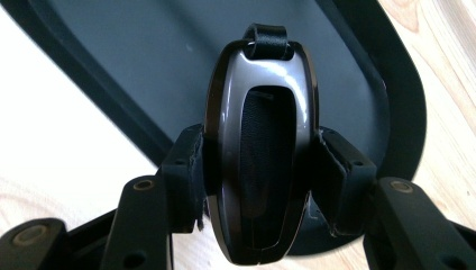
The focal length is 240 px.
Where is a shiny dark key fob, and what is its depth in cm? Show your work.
Position in the image: (262, 117)
Edge pixels: (205, 139), (306, 150)
Size in the image = √((306 − 205)² + (150 − 139)²) = 102 px
Real size ≈ 3.7 cm
Distance = focal length × real size ÷ size in the image = 240 × 3.7 ÷ 102 = 8.7 cm
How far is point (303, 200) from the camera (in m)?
0.093
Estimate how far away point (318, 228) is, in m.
0.179
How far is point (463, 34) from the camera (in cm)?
18.7
